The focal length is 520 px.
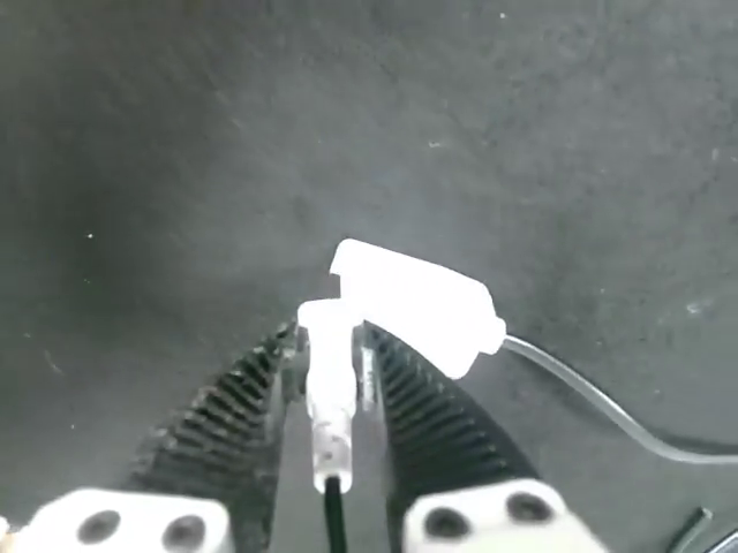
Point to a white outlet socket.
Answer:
[421,302]

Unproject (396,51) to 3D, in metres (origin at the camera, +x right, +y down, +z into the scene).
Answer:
(0.009, -0.057, 0.138)

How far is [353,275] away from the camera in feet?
0.536

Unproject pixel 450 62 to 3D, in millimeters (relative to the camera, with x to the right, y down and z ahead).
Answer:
(23, -55, 138)

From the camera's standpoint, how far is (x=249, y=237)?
0.539ft

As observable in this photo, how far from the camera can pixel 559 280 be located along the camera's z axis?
0.548 feet

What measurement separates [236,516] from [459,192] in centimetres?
10.7

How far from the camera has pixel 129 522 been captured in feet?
0.242

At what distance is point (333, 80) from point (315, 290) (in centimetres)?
6.6

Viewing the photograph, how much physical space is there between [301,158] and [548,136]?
0.229ft

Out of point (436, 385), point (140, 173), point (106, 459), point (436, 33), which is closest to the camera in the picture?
point (436, 385)

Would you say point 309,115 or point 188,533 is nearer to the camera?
point 188,533

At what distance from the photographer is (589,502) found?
8.40 inches

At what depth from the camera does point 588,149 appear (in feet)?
0.485

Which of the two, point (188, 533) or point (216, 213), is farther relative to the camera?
point (216, 213)

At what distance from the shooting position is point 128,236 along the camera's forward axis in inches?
6.52

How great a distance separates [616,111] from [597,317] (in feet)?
0.218

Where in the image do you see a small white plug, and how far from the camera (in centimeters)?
[325,398], 12.0 centimeters

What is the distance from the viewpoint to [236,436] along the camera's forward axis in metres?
0.093
